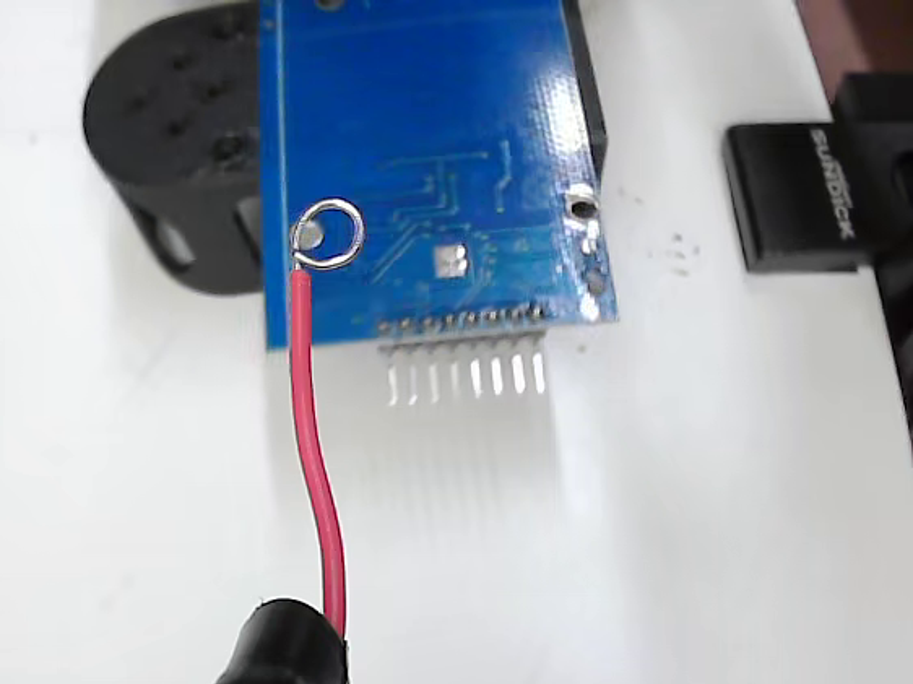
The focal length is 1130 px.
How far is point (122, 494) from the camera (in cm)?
34.8
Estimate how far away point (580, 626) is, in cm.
32.5
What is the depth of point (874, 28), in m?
0.39
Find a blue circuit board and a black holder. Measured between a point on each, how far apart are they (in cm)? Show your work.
Blue circuit board: pixel (431, 112), depth ~ 29.1 cm
Black holder: pixel (171, 114), depth ~ 30.3 cm
Gap in the image plane ~ 7.4 cm
Depth gap = 30.3 - 29.1 = 1.2 cm
Straight-line distance = sqrt(gap in the image plane**2 + depth gap**2) = sqrt(7.4**2 + 1.2**2) = 7.5 cm
